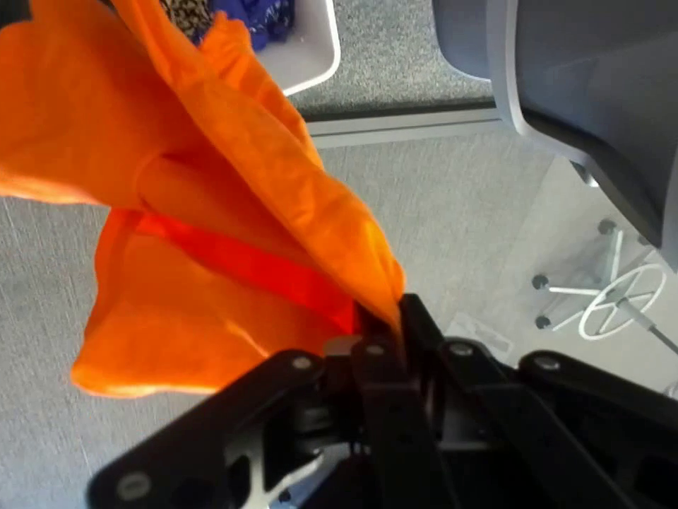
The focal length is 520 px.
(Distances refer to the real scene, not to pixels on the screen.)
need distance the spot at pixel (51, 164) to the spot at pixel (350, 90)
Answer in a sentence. The 3D distance between the spot at pixel (51, 164) and the spot at pixel (350, 90) comes to 58.2 inches.
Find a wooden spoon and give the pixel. I don't see the wooden spoon anywhere in the frame.
